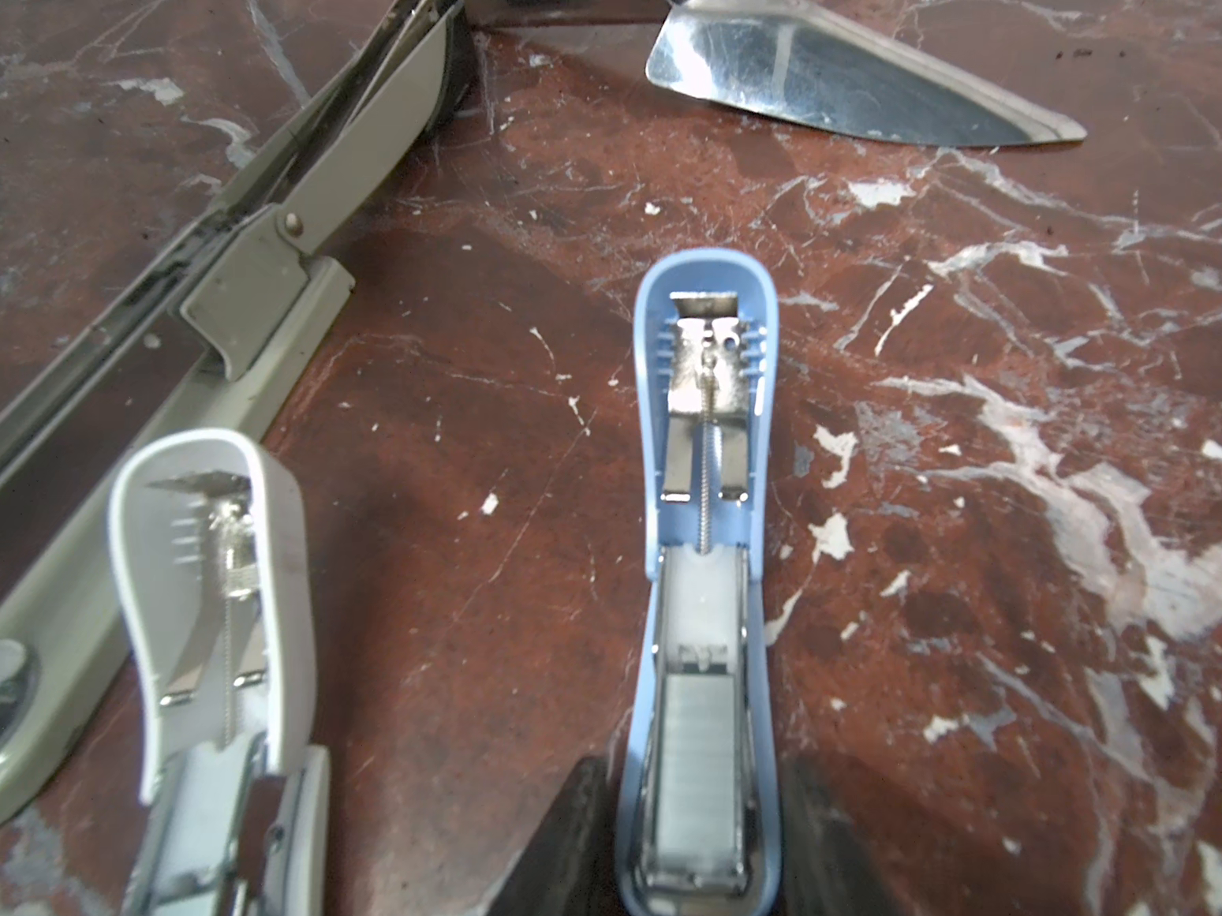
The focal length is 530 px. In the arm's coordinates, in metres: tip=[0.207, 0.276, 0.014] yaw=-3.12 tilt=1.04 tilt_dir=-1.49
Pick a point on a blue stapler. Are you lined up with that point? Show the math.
Blue stapler: pixel (701, 574)
Spot straight below the gripper: (679, 782)
Offset right in the image ≈ 0.005 m
Offset up in the image ≈ 0.032 m
Image right, in the arm's axes = (cos(yaw), sin(yaw)) = (cos(-3.12), sin(-3.12)) = (-1.000, -0.022)
Image up, in the arm's axes = (-sin(yaw), cos(yaw)) = (0.022, -1.000)
Move = offset right × image right + offset up × image up = 0.005 × (-1.000, -0.022) + 0.032 × (0.022, -1.000) = (-0.004, -0.032) m
New position = tip + move = (0.207, 0.276) + (-0.004, -0.032) = (0.203, 0.244) m
Length of the move = √((-0.004)² + (-0.032)²) = 0.032 m
Lined up (within 0.02 m)? 0.032 ≥ 0.02, so no
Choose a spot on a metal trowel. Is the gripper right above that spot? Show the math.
Metal trowel: pixel (841, 76)
Spot straight below the gripper: (679, 782)
Offset right in the image ≈ 0.062 m
Offset up in the image ≈ 0.216 m
Image right, in the arm's axes = (cos(yaw), sin(yaw)) = (cos(-3.12), sin(-3.12)) = (-1.000, -0.022)
Image up, in the arm's axes = (-sin(yaw), cos(yaw)) = (0.022, -1.000)
Move = offset right × image right + offset up × image up = 0.062 × (-1.000, -0.022) + 0.216 × (0.022, -1.000) = (-0.057, -0.217) m
New position = tip + move = (0.207, 0.276) + (-0.057, -0.217) = (0.150, 0.059) m
Length of the move = √((-0.057)² + (-0.217)²) = 0.224 m
Lined up (within 0.02 m)? 0.224 ≥ 0.02, so no
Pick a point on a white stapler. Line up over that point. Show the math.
White stapler: pixel (211, 590)
Spot straight below the gripper: (679, 782)
Offset right in the image ≈ -0.090 m
Offset up in the image ≈ 0.031 m
Image right, in the arm's axes = (cos(yaw), sin(yaw)) = (cos(-3.12), sin(-3.12)) = (-1.000, -0.022)
Image up, in the arm's axes = (-sin(yaw), cos(yaw)) = (0.022, -1.000)
Move = offset right × image right + offset up × image up = -0.090 × (-1.000, -0.022) + 0.031 × (0.022, -1.000) = (0.091, -0.029) m
New position = tip + move = (0.207, 0.276) + (0.091, -0.029) = (0.298, 0.247) m
Length of the move = √(0.091² + (-0.029)²) = 0.096 m
Lined up before the move (within 0.02 m)? 0.096 ≥ 0.02, so no
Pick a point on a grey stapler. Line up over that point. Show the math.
Grey stapler: pixel (269, 278)
Spot straight below the gripper: (679, 782)
Offset right in the image ≈ -0.116 m
Offset up in the image ≈ 0.120 m
Image right, in the arm's axes = (cos(yaw), sin(yaw)) = (cos(-3.12), sin(-3.12)) = (-1.000, -0.022)
Image up, in the arm's axes = (-sin(yaw), cos(yaw)) = (0.022, -1.000)
Move = offset right × image right + offset up × image up = -0.116 × (-1.000, -0.022) + 0.120 × (0.022, -1.000) = (0.119, -0.117) m
New position = tip + move = (0.207, 0.276) + (0.119, -0.117) = (0.326, 0.159) m
Length of the move = √(0.119² + (-0.117)²) = 0.167 m
Lined up before the move (within 0.02 m)? 0.167 ≥ 0.02, so no
